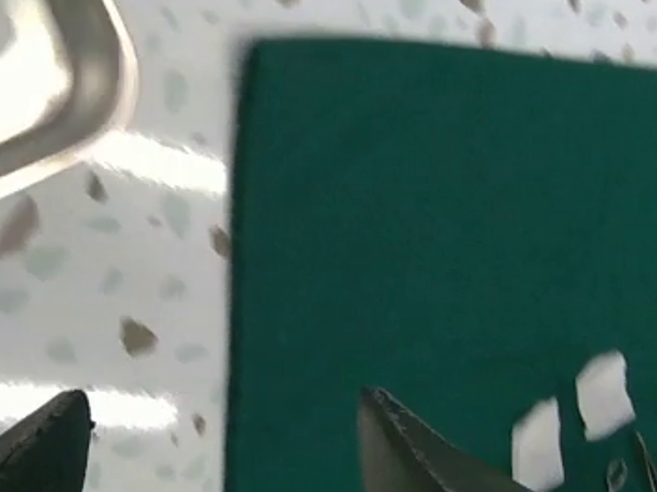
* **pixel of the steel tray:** (95, 88)
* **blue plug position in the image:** no blue plug visible
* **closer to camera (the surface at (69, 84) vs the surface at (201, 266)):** the surface at (69, 84)
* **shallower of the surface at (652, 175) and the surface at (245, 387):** the surface at (245, 387)
